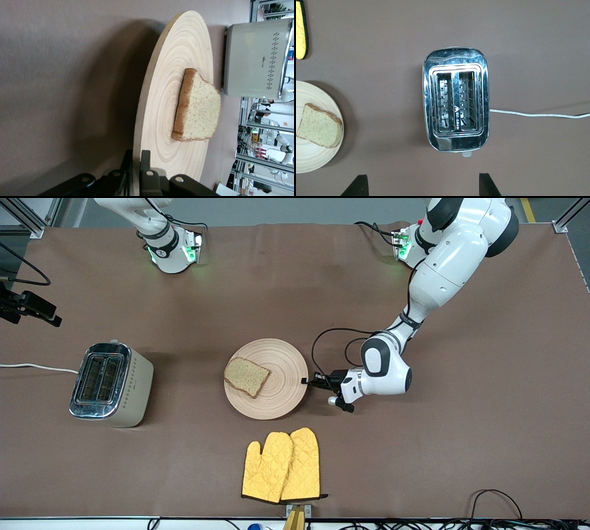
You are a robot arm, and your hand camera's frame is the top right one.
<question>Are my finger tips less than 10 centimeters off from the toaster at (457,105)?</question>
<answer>No.</answer>
